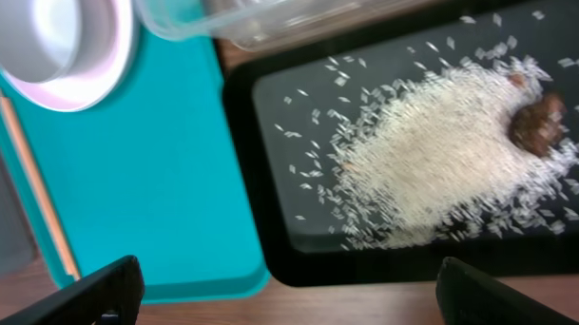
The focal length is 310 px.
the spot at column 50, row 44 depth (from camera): 31 cm
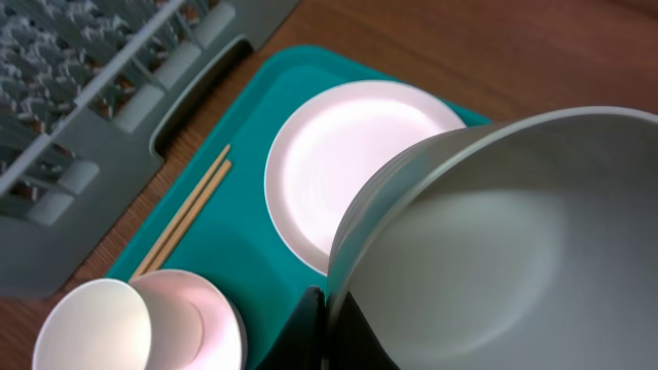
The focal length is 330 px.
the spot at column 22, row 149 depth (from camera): 34 cm
